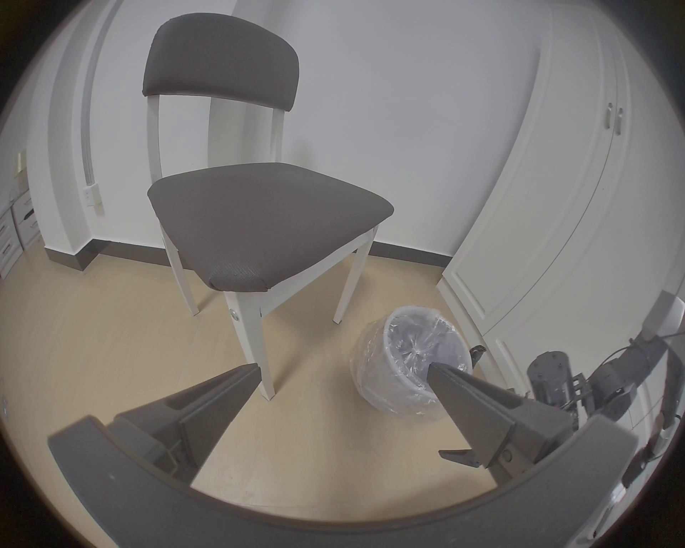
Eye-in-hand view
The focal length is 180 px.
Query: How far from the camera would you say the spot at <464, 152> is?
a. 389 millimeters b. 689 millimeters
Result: b
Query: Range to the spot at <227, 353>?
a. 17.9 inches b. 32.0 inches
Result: a
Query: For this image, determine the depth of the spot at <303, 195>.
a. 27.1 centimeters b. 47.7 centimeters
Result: a
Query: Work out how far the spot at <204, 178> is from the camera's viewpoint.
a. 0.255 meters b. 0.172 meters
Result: a
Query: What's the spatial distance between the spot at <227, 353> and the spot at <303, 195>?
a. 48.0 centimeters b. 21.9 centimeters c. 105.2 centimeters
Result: a
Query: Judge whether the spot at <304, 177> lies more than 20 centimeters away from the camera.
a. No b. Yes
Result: b
